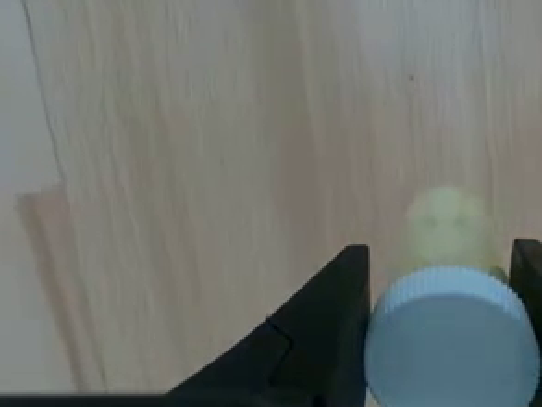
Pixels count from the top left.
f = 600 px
(1) Of the surface at (x=2, y=235) and the shelf near (x=202, y=54), which sits deeper in the scene?
1: the shelf near (x=202, y=54)
2: the surface at (x=2, y=235)
Solution: 2
(2) From this vantage point, how far off is the yellow bottle near (x=450, y=359)?
1: 53 mm
2: 84 mm
3: 131 mm
4: 205 mm
Solution: 2
(3) What's the depth of the surface at (x=232, y=124) in this frame?
1: 87 mm
2: 26 mm
3: 158 mm
4: 47 mm
Solution: 3
(4) Which one's further back, the surface at (x=435, y=363) or the surface at (x=195, y=232)?
1: the surface at (x=435, y=363)
2: the surface at (x=195, y=232)
Solution: 2
(5) Could you work out the distance between the yellow bottle near (x=450, y=359) and the shelf near (x=202, y=54)?
1: 103 mm
2: 63 mm
Solution: 1
